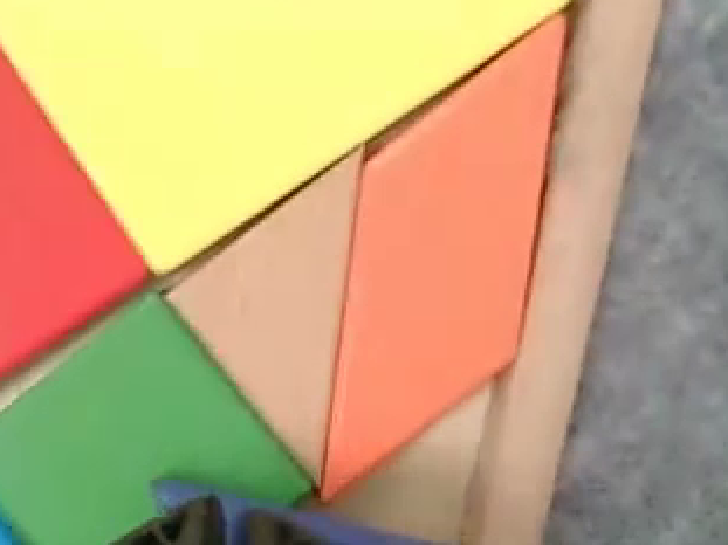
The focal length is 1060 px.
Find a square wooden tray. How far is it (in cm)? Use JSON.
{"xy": [595, 157], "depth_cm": 15.3}
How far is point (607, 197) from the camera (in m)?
0.154
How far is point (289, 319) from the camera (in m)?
0.150
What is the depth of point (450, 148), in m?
0.150
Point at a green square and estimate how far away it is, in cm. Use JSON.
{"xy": [139, 419], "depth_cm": 14.7}
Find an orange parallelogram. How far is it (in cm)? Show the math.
Position in the image: (443, 260)
Edge pixels: (351, 244), (532, 270)
Span in the image = √((532 − 351)² + (270 − 244)²) = 183 px
True span ≈ 2.6 cm
Depth = focal length × true span ÷ span in the image = 1060 × 2.6 ÷ 183 = 15.1 cm
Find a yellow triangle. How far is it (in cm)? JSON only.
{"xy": [202, 29], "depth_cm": 14.7}
